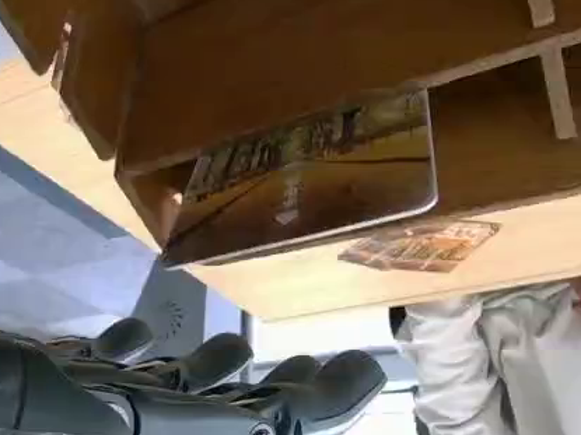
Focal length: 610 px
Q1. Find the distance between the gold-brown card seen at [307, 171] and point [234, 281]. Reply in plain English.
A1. Around 416 mm.

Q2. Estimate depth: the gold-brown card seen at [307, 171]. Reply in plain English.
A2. It's about 122 mm away.

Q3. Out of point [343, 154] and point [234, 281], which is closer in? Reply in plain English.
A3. Pretty sure it's point [343, 154].

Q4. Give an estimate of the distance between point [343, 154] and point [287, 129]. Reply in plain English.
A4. About 21 mm, straight-line.

